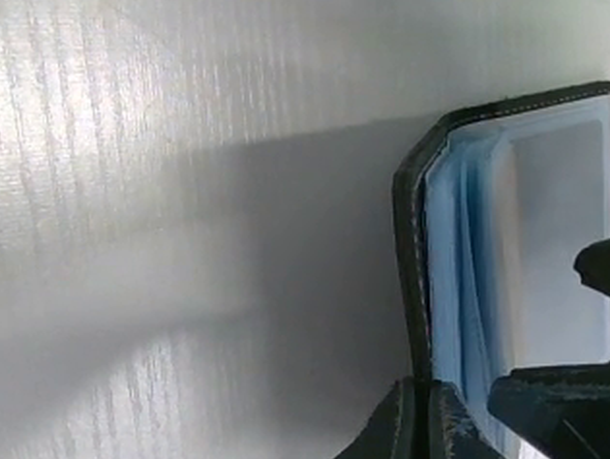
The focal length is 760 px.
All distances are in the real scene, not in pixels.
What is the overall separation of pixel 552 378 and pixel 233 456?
0.254 ft

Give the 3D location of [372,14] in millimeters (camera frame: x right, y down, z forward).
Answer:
(16, -50, 183)

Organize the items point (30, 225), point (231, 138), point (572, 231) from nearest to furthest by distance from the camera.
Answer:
point (30, 225) < point (231, 138) < point (572, 231)

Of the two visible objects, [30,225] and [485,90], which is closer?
[30,225]

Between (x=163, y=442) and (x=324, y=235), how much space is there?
0.197ft

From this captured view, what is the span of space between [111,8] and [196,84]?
21mm

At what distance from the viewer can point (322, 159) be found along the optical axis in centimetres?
18.1

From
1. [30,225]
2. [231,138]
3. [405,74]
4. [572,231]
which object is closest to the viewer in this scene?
[30,225]

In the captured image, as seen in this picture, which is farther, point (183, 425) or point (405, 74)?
point (405, 74)

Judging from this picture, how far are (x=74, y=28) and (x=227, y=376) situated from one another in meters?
0.079

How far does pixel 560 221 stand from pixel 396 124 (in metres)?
0.065

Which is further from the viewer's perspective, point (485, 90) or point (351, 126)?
point (485, 90)

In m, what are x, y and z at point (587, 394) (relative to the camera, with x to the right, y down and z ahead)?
(0.057, 0.034, 0.147)

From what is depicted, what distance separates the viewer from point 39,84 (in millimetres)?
145

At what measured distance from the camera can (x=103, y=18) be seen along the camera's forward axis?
150 millimetres

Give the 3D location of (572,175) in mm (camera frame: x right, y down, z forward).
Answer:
(79, -17, 221)

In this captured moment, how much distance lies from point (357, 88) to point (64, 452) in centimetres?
10.3

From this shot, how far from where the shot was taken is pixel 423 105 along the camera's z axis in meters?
0.196

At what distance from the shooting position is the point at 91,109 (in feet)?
0.496

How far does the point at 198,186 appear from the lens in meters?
0.165

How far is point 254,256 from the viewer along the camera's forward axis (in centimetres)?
17.5

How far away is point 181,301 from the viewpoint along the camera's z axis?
16.7cm

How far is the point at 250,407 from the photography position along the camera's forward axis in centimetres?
18.0
